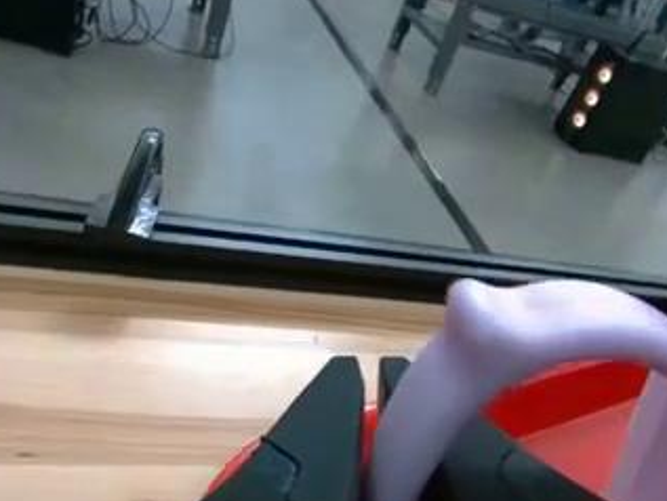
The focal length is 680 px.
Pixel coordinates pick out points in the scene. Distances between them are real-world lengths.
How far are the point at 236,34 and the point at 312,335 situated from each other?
10.997 ft

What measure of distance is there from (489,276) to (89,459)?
22.1 cm

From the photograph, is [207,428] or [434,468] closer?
[434,468]

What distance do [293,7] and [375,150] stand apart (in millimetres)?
1529

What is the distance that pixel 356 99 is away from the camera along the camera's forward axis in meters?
3.202

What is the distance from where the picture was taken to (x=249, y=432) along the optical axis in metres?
0.243

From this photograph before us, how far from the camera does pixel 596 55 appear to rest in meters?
3.202

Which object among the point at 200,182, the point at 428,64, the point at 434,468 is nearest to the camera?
the point at 434,468

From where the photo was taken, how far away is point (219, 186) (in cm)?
223.1

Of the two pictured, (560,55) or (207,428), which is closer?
(207,428)

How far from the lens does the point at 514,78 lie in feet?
13.304

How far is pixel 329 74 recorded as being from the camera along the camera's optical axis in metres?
3.377

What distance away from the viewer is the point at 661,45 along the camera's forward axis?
10.696 ft

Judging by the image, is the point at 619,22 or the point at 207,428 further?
the point at 619,22

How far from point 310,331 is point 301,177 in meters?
2.145

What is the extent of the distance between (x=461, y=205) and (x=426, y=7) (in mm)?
1757

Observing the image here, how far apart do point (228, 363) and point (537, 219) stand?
2528 mm

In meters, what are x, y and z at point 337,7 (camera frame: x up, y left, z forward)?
(1.463, -0.022, 4.165)

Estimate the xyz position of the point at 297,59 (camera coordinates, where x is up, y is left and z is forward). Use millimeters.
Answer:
(940, 180, 3407)

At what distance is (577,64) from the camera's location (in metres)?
3.519

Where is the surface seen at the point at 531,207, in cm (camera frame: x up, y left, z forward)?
(17.0, -78.6, 275.1)

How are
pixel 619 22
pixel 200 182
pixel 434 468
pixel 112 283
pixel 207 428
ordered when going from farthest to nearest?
pixel 619 22
pixel 200 182
pixel 112 283
pixel 207 428
pixel 434 468

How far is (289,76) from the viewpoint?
3199mm
